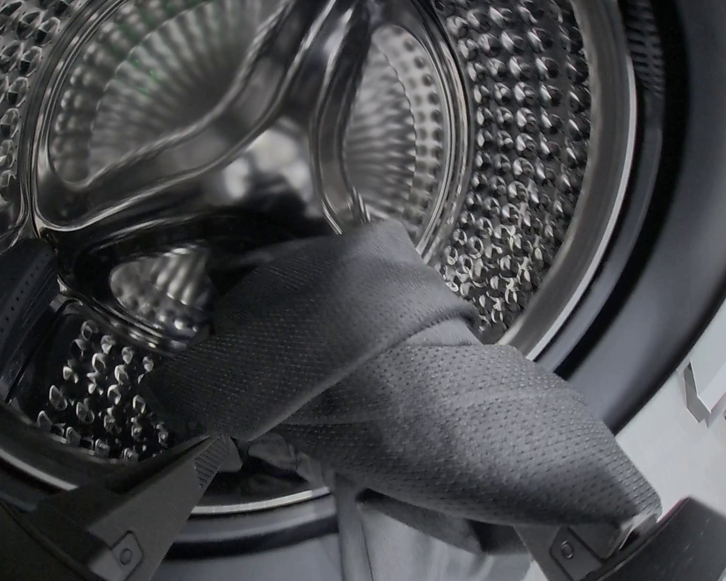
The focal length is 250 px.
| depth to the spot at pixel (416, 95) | 11 inches |
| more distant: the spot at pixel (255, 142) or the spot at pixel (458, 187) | The spot at pixel (458, 187) |
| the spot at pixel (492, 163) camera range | 10 inches |
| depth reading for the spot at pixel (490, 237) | 11 inches |
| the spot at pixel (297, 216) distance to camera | 9 inches |
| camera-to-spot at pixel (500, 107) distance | 9 inches |
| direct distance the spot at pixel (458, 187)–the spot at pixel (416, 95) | 5 inches |
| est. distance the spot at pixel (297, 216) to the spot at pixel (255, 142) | 3 inches |
